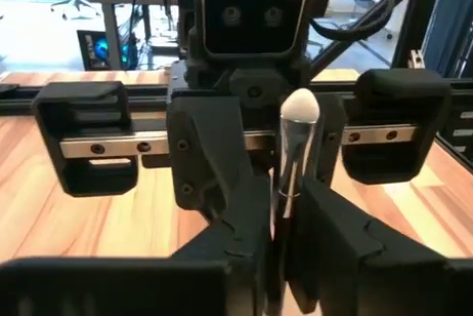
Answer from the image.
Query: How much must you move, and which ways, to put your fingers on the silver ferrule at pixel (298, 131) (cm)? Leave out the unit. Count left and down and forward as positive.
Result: [-0.1, -2.8, -1.8]
